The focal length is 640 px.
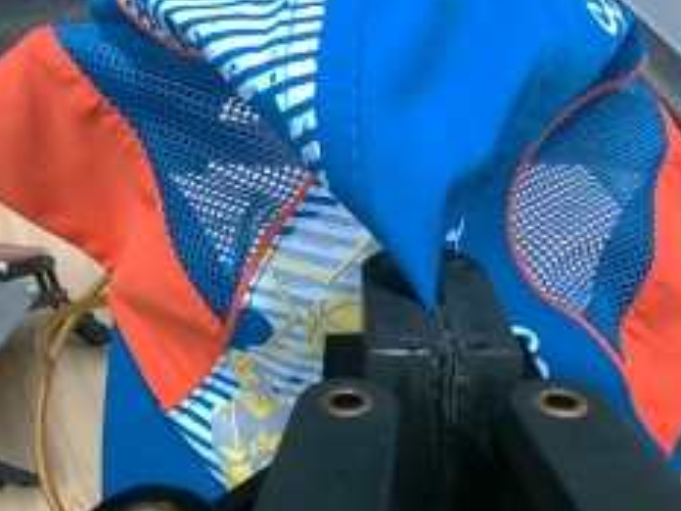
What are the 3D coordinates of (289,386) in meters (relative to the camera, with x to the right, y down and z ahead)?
(-0.010, 0.027, 0.130)

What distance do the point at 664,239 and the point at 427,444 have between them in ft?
0.267

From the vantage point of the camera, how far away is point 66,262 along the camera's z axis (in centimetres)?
47.7

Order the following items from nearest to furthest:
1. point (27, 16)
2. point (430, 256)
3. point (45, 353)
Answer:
1. point (430, 256)
2. point (45, 353)
3. point (27, 16)

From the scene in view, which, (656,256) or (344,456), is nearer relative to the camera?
(344,456)

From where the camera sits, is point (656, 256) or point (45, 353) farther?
point (45, 353)

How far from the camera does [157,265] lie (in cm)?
13.7

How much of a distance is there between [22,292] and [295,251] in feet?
0.855

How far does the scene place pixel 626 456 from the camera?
0.060 metres

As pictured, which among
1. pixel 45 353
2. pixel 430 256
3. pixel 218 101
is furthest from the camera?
pixel 45 353

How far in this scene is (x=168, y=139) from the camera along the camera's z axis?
12.9 cm

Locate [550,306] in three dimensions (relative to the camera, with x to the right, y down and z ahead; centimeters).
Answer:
(4.2, 1.0, 12.4)

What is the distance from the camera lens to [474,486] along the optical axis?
0.082 metres

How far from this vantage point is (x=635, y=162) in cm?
13.1

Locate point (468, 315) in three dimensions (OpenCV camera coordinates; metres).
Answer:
(0.018, 0.008, 0.088)

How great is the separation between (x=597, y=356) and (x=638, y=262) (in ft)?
0.078

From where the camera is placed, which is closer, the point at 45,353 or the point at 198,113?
the point at 198,113

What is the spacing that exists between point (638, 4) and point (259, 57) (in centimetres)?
168.5

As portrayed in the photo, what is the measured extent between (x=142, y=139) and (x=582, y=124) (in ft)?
0.295

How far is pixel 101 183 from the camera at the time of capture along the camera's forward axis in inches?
5.68

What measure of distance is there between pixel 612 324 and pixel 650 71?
1.628 m

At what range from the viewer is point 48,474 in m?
0.390

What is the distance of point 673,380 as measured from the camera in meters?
0.134
